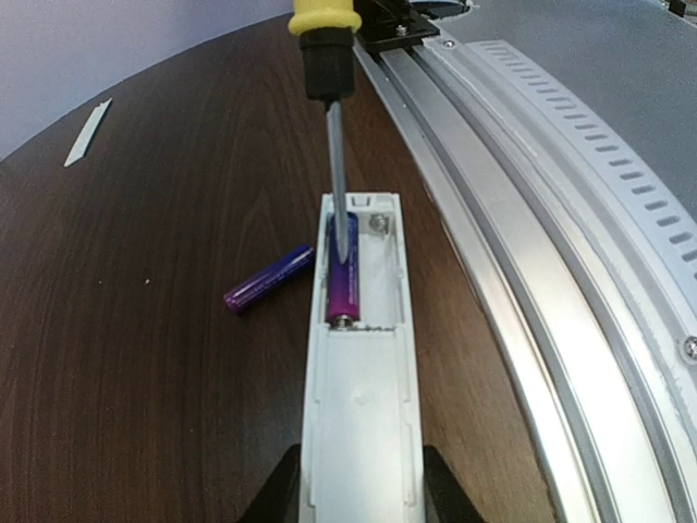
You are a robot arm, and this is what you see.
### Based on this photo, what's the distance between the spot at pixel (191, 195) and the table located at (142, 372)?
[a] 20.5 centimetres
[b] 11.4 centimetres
[b] 11.4 centimetres

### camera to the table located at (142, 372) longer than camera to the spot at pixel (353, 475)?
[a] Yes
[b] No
[a] Yes

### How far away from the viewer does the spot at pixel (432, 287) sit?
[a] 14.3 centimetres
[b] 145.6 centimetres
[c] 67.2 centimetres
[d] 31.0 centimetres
[a] 14.3 centimetres

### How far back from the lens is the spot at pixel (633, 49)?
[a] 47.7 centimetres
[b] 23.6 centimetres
[b] 23.6 centimetres

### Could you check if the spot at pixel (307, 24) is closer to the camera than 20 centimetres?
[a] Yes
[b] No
[a] Yes

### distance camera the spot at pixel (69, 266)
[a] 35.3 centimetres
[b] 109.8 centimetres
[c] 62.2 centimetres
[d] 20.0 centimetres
[d] 20.0 centimetres

